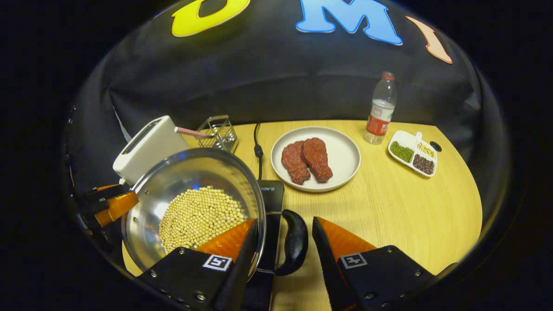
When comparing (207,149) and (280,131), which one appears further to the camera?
(280,131)

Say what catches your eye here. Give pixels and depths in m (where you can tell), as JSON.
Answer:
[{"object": "bottle", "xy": [380, 111], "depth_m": 0.282}, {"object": "wire rack", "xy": [219, 131]}, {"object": "wooden table", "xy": [403, 208], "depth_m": 0.203}, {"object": "white toaster", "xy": [147, 145]}, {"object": "divided dish", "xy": [412, 152]}, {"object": "steel pot", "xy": [194, 170], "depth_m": 0.229}]

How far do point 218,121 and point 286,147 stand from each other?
8.79 inches

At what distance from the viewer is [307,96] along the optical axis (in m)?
0.421

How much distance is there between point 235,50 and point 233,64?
0.049 m

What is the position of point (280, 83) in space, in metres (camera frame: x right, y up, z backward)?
(0.009, 0.243, -0.398)

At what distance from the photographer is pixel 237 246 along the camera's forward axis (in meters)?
0.089

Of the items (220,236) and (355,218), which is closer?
(220,236)

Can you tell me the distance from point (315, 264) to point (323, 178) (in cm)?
18.5

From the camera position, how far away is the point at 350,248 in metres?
0.075

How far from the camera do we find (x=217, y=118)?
1.226ft

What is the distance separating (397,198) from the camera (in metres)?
0.225

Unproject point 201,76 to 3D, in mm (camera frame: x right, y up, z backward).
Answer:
(-232, 276, -357)

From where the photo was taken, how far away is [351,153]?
0.330 m

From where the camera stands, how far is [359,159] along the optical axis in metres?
0.291

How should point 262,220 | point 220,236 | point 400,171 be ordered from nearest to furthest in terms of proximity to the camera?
point 220,236 → point 262,220 → point 400,171

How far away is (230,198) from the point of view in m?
0.208

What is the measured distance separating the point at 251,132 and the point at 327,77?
303 mm
